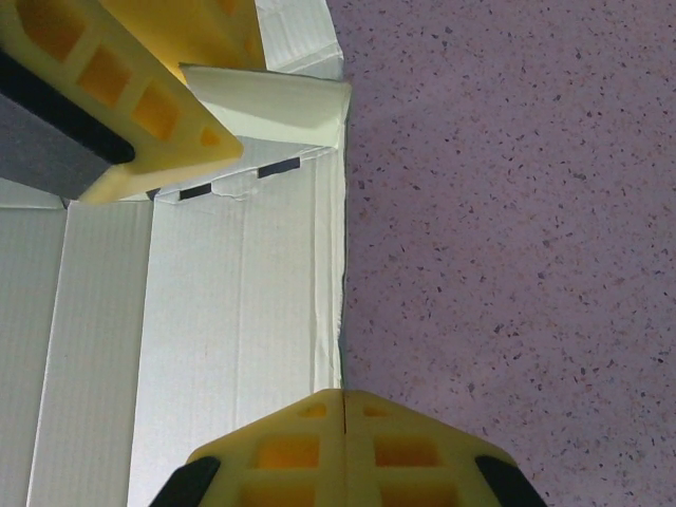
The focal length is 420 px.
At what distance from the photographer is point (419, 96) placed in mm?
221

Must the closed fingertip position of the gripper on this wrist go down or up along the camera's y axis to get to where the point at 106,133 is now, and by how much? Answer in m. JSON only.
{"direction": "up", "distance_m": 0.057}

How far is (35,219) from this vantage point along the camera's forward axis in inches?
7.30

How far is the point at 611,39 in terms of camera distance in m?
0.242

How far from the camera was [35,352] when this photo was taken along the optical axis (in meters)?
0.174

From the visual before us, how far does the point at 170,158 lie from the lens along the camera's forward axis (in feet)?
0.291

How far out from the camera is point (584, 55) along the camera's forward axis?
0.780 ft

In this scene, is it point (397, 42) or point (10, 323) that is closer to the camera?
point (10, 323)

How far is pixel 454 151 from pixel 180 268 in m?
0.149

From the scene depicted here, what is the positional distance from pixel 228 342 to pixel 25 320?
0.092 m

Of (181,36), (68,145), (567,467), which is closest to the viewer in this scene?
(68,145)

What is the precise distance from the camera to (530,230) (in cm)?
21.5

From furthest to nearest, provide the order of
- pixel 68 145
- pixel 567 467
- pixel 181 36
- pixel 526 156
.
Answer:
pixel 526 156, pixel 567 467, pixel 181 36, pixel 68 145

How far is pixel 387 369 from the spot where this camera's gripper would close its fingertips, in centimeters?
10.5

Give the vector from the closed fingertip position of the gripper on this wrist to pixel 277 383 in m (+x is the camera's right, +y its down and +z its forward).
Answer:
(-0.024, 0.012, 0.058)

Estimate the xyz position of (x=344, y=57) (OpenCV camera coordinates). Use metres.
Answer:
(0.003, -0.107, 0.220)

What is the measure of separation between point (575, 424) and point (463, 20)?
223 mm

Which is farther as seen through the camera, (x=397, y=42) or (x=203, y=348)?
(x=397, y=42)

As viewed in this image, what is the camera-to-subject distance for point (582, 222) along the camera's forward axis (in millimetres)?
219

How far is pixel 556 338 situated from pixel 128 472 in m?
0.205

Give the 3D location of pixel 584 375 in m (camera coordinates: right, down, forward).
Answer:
(0.122, 0.059, 0.204)

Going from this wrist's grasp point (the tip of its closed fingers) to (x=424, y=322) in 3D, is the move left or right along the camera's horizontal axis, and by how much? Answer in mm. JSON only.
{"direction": "right", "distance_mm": 39}

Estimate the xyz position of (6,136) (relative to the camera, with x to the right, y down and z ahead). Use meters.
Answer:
(-0.059, -0.021, 0.072)

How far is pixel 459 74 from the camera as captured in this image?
0.742 ft

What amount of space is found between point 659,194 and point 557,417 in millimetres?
136

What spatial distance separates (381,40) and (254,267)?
0.147m

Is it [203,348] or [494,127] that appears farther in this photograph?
[494,127]
